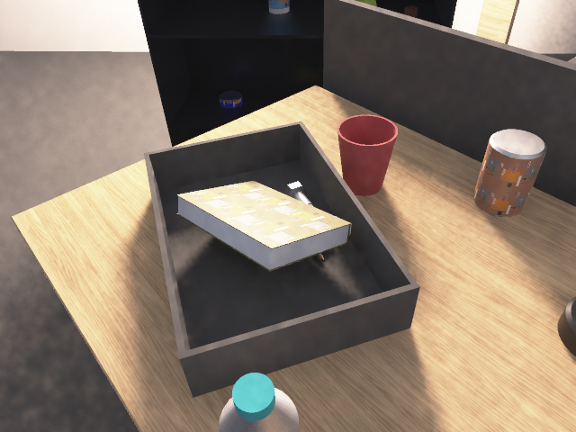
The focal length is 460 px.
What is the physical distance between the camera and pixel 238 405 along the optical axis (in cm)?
32.1

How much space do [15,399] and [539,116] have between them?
1.365 m

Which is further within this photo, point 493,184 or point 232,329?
point 493,184

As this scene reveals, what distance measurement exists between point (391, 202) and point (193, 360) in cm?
40.6

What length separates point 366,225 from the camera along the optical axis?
587 mm

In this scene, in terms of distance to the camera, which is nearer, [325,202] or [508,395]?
[508,395]

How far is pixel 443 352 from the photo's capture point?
0.524 metres

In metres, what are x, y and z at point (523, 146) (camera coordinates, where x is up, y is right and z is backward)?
(0.095, 0.321, -0.632)

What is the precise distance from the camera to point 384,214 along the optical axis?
0.703 m

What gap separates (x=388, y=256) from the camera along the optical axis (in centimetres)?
54.5

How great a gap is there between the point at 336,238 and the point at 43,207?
483 mm

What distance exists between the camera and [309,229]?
0.567 m

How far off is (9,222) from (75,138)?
59.7 centimetres

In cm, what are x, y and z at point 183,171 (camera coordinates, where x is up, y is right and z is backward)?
(7.2, -17.0, -75.4)

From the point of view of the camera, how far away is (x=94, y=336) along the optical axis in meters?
0.558

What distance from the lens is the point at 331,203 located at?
703 millimetres

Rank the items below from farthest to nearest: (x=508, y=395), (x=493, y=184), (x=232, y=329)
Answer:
1. (x=493, y=184)
2. (x=232, y=329)
3. (x=508, y=395)
